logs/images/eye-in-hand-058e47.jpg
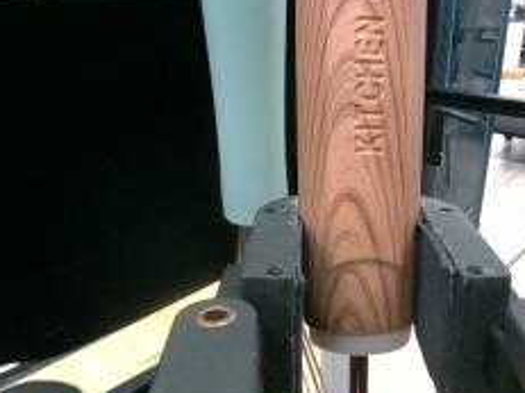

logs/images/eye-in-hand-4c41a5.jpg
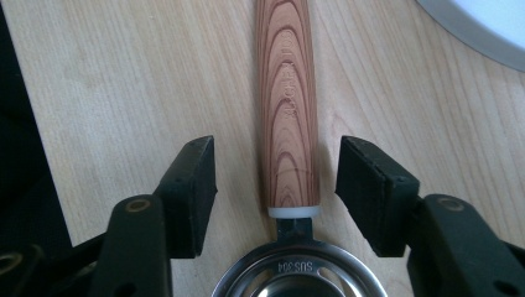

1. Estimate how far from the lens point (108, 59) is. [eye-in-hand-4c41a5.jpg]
4.8 inches.
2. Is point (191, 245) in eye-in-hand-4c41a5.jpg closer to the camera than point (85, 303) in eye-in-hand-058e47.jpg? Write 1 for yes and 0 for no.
1
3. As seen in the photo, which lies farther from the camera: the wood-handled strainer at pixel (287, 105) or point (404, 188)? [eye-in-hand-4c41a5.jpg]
The wood-handled strainer at pixel (287, 105).
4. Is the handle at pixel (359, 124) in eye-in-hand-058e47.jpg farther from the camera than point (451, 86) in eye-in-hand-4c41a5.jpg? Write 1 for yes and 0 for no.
0
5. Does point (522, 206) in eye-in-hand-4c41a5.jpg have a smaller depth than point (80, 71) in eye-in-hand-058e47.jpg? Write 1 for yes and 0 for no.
1
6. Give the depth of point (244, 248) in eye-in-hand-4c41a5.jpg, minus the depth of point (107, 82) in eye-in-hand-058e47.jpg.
-42.7 inches.
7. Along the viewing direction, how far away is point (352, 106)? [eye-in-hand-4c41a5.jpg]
4.7 inches.
